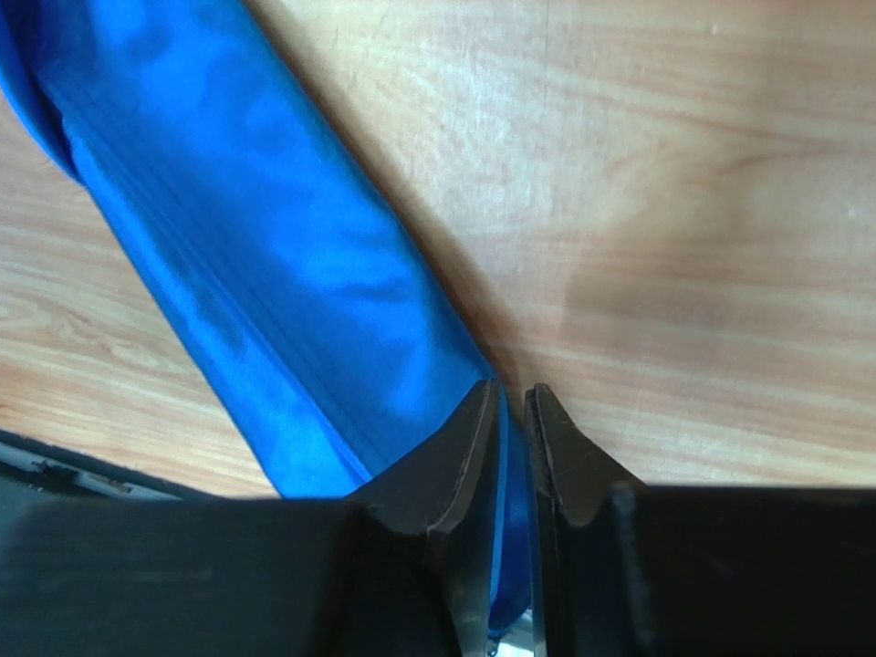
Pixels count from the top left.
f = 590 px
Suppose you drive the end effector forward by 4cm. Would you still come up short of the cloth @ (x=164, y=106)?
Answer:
Yep.
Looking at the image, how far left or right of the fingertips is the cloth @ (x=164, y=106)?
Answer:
103mm to the left.
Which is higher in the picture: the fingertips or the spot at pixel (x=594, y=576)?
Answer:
The fingertips.
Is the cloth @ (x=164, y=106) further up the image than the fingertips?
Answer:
Yep.
